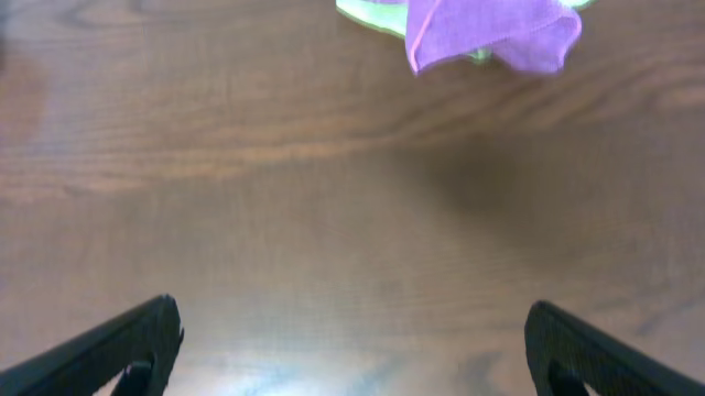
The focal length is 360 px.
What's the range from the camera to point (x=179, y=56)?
approx. 39.2 cm
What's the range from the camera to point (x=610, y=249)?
approx. 28.0 cm
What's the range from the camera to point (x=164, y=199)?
approx. 34.5 cm
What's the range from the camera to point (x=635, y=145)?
approx. 29.9 cm
